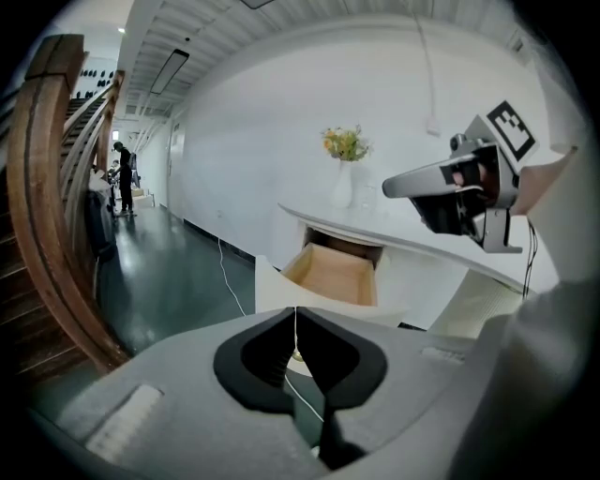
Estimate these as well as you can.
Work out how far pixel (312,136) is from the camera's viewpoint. 86.1 cm
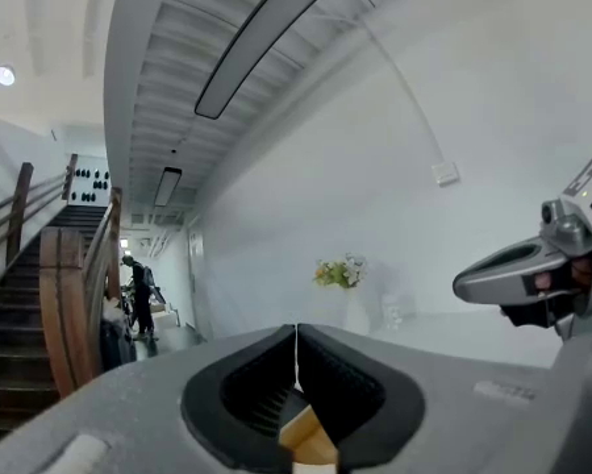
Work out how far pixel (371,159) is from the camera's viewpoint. 97.4 cm
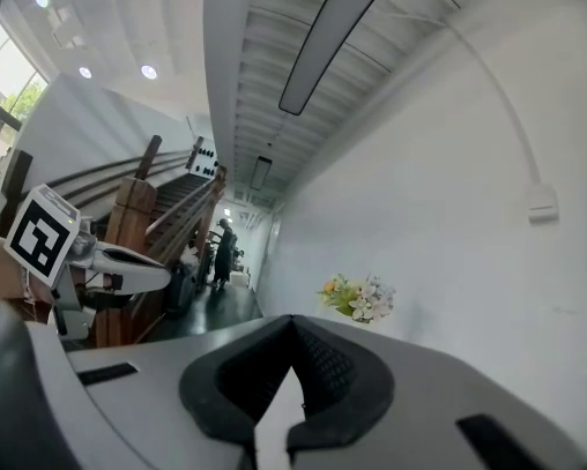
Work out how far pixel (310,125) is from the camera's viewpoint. 183.9 cm
